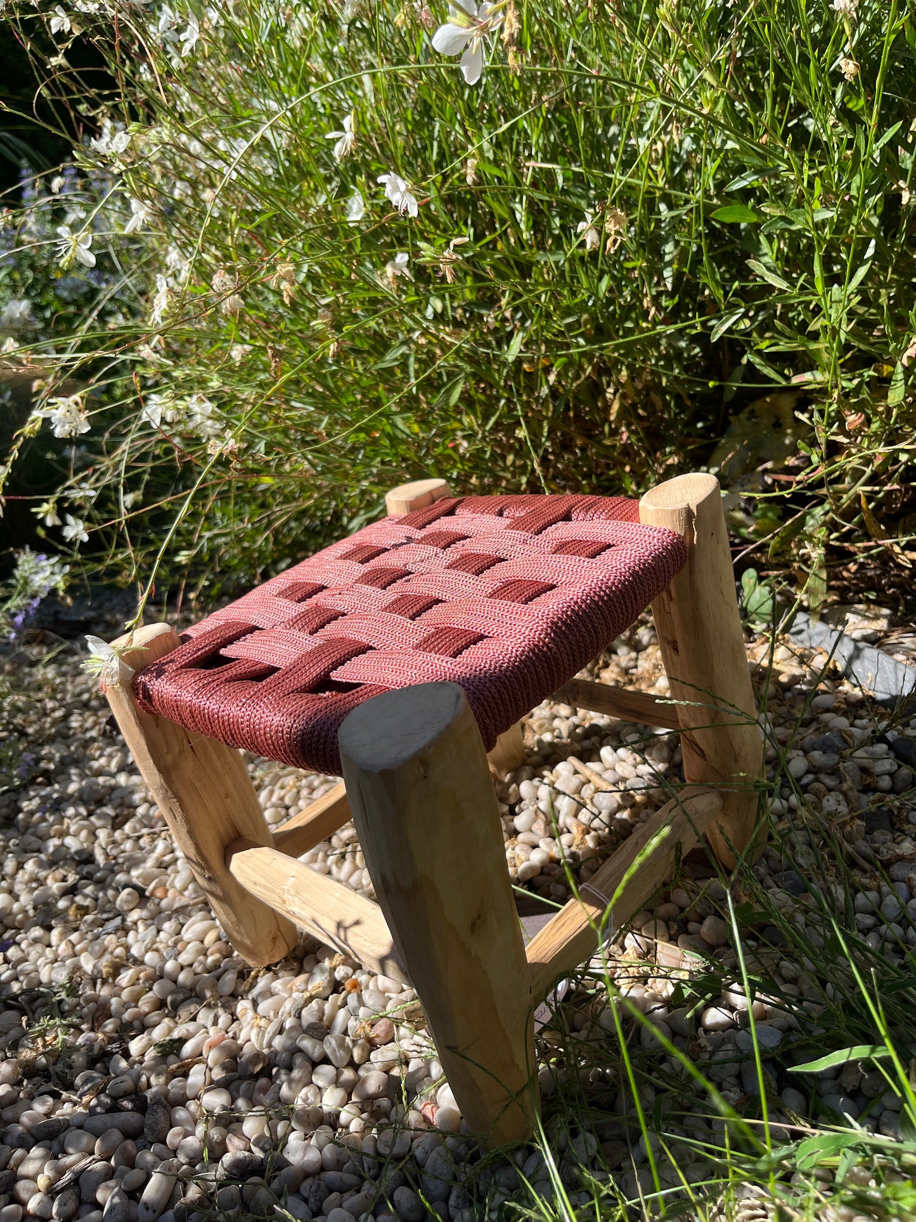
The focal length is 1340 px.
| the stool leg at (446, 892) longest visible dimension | 8.8 in |
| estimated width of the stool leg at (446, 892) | 2.4 in |
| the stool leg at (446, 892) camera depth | 25.5 in |
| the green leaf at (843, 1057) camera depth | 25.7 in |
